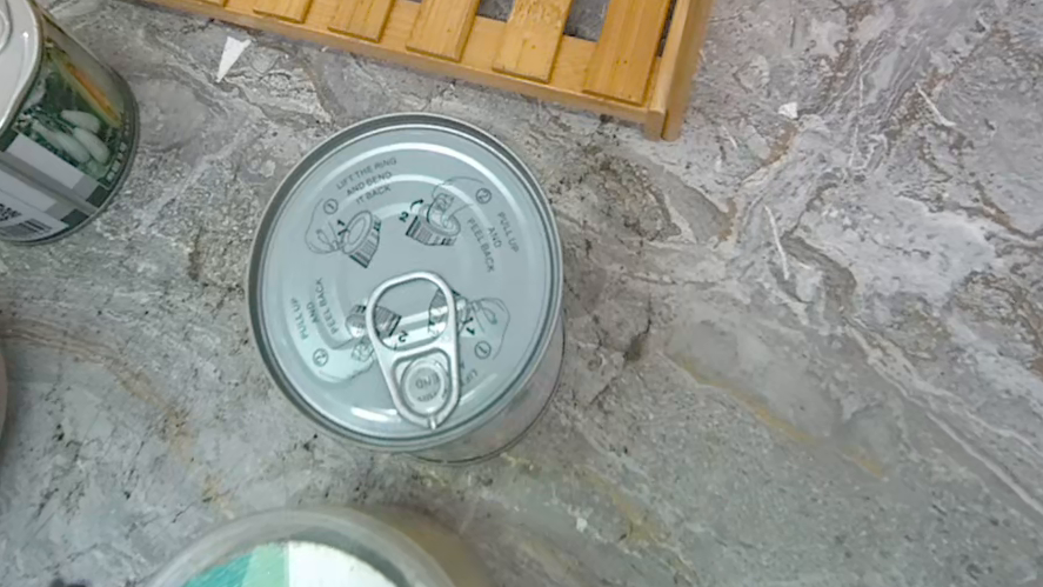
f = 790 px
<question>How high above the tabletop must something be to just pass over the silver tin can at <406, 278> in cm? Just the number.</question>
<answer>8</answer>
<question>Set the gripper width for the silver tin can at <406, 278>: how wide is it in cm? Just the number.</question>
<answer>7</answer>
